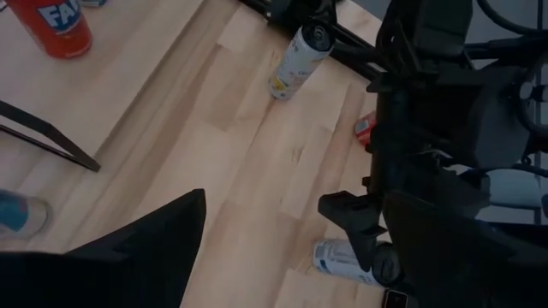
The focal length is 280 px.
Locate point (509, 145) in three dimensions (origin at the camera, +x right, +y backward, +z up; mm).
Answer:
(176, -206, 8)

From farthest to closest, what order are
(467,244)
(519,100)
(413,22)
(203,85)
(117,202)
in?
(203,85), (117,202), (413,22), (519,100), (467,244)

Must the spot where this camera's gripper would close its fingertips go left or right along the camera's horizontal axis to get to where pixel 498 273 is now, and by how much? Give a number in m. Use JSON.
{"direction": "right", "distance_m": 0.038}

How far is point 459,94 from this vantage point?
21.4 centimetres

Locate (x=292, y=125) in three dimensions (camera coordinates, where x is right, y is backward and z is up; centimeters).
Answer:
(3.1, -52.6, 5.9)

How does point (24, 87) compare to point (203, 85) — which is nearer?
point (24, 87)

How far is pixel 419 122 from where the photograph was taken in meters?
0.251

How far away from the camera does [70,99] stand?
0.366m

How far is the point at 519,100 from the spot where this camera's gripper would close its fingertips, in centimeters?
19.4

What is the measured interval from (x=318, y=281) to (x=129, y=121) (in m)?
0.402

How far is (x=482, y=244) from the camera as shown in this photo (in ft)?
0.212

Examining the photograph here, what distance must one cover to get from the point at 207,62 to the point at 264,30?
14.6cm

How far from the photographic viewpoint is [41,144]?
0.368m

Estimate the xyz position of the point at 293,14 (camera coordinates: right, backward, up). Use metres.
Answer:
(0.035, -0.550, 0.283)

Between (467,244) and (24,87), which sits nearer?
(467,244)

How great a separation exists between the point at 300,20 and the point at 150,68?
12.03 inches

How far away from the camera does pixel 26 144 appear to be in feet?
1.224

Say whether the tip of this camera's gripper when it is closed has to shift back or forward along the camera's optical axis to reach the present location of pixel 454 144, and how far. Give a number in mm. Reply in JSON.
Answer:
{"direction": "forward", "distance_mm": 104}

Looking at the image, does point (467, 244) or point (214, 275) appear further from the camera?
point (214, 275)

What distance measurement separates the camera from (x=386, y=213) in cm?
10.6

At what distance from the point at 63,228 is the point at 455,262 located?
445 millimetres

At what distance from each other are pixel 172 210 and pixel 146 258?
19mm

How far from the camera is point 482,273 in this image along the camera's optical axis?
2.50 inches

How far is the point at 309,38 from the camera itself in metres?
0.391

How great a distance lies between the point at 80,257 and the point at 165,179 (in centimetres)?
40.3

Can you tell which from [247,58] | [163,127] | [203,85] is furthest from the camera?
[247,58]

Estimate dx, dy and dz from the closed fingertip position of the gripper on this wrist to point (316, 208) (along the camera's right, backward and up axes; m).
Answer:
(0.063, -0.389, -0.074)
